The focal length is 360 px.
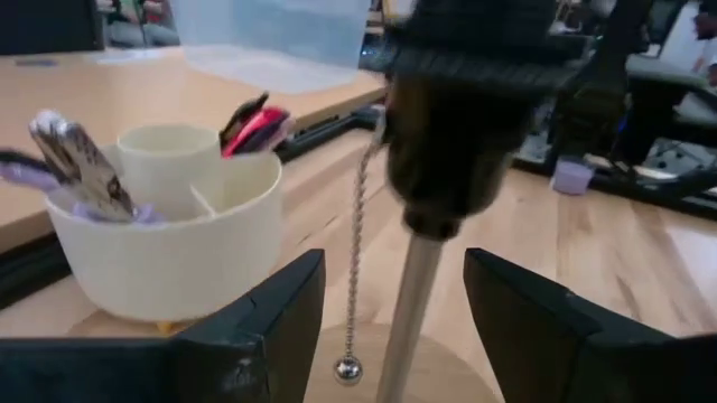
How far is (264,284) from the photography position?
8.0cm

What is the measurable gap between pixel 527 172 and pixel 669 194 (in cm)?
19.5

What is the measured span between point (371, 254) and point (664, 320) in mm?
276

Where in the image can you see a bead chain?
(353, 281)

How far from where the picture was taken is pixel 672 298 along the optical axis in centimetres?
35.6

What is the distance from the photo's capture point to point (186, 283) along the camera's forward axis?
0.773ft

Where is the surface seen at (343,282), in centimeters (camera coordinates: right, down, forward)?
(-1.6, 7.3, 33.0)

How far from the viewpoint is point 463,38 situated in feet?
0.270

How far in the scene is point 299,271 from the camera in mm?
89

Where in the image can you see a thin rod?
(409, 302)

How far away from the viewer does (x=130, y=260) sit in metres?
0.216

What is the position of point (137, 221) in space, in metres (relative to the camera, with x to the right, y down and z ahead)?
(-0.133, 0.011, 0.214)

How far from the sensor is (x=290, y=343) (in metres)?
0.076

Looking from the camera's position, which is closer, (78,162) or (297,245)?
(78,162)

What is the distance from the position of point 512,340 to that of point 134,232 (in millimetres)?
208

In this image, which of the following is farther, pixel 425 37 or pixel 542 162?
pixel 542 162

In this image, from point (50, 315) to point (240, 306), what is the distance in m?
0.289

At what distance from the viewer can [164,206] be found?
245mm

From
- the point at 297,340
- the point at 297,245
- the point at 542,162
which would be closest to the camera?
the point at 297,340
